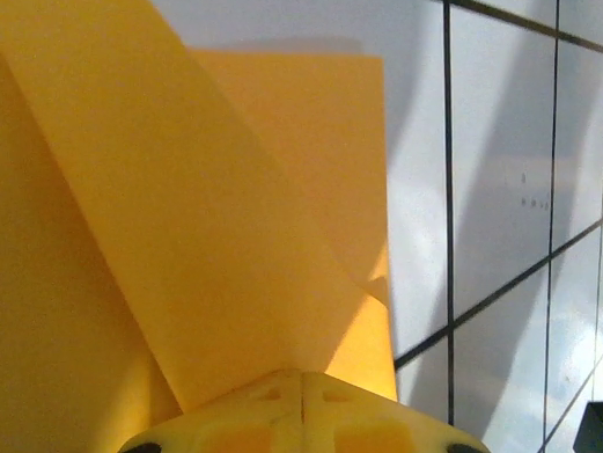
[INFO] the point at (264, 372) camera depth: 85 mm
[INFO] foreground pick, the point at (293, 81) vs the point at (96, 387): the point at (96, 387)
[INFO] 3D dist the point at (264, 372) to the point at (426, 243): 69 mm
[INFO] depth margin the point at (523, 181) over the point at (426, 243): 52 mm
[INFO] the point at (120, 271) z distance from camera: 65 mm
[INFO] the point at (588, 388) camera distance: 301 mm
